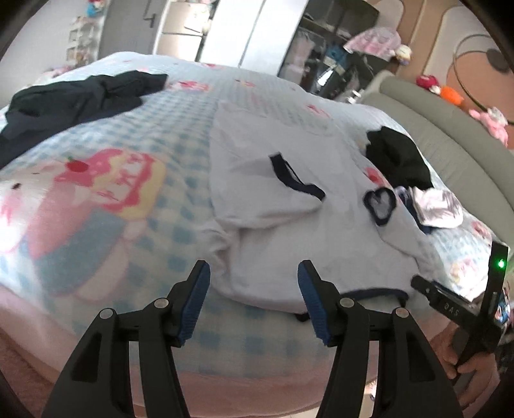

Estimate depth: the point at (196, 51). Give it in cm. 146.5 cm
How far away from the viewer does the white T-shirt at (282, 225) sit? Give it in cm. 19.8 cm
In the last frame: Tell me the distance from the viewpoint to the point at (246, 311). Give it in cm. 13.0 cm
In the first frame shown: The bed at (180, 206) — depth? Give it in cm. 17.6 cm
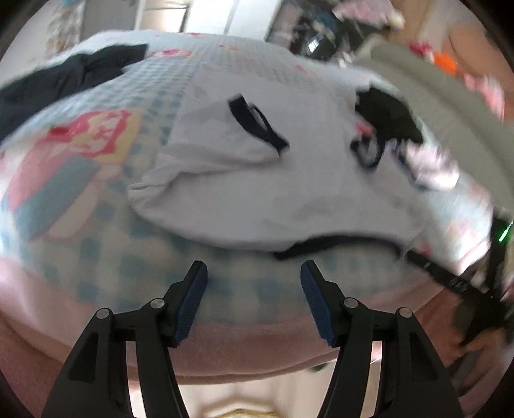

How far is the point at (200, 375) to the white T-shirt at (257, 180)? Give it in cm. 14.9 cm
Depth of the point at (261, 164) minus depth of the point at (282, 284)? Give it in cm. 5.8 cm
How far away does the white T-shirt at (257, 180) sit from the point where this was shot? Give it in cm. 16.6 cm
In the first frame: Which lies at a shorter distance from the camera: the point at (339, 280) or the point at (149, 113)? the point at (339, 280)
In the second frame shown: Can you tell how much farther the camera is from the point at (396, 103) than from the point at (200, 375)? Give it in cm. 36.4 cm
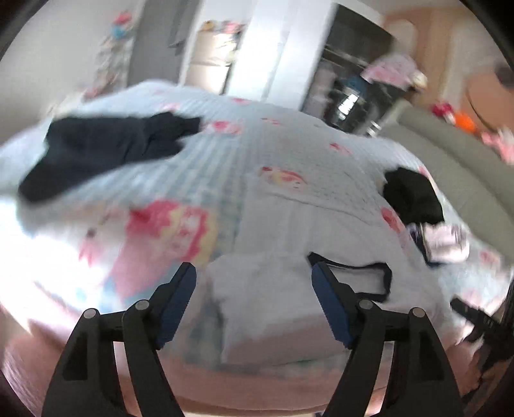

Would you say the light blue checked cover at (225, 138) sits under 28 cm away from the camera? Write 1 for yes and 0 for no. 0
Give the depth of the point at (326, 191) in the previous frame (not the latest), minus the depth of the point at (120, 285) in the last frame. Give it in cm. 4.5 cm
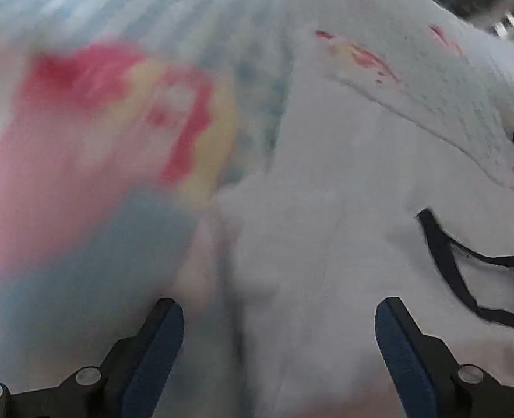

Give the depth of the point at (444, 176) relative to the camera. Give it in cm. 30.8 cm
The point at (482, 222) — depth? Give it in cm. 29.5 cm
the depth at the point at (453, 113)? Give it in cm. 44.4 cm
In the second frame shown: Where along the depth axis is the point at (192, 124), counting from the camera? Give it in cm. 18.9 cm
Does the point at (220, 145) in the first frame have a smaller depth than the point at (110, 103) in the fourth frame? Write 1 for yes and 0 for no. 0
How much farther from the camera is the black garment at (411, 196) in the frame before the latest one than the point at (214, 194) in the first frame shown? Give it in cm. 28.3 cm
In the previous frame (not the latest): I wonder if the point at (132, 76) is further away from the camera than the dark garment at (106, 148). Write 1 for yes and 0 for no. 1
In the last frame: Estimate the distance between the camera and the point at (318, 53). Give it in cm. 33.8 cm
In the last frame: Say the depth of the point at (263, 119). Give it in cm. 22.2 cm
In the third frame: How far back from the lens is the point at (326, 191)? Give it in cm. 47.4 cm
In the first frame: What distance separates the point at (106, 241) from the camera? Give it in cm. 11.4 cm
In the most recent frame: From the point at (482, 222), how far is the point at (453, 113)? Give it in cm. 22.1 cm
